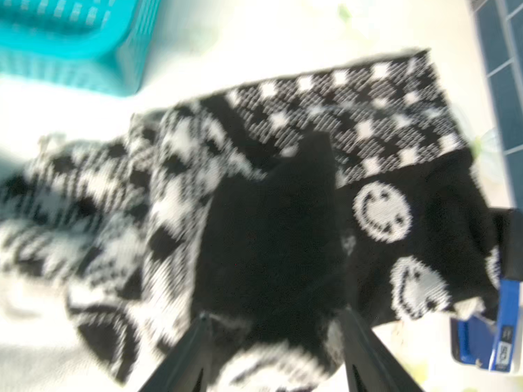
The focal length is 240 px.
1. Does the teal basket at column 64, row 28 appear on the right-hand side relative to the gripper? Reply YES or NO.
NO
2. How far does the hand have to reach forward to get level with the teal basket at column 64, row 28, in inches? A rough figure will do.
9 in ahead.
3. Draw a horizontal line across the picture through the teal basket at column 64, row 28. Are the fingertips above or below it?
The fingertips appear below the teal basket at column 64, row 28 in the picture.
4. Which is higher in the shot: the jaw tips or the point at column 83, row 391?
The jaw tips are higher in the shot.
